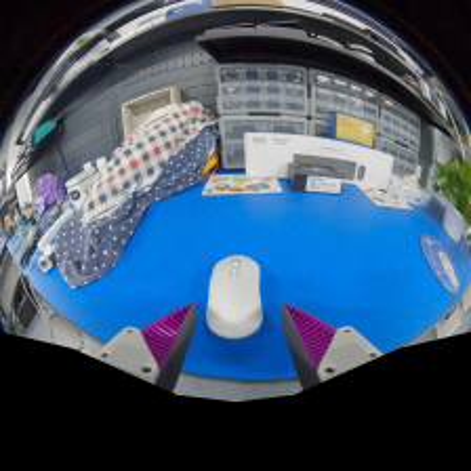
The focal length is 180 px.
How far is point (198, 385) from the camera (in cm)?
13.7
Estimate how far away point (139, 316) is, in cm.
20.0
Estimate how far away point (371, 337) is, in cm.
14.9
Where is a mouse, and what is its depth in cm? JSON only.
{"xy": [234, 303], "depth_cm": 19.0}
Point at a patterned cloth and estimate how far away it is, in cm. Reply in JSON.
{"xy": [85, 253], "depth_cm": 28.8}
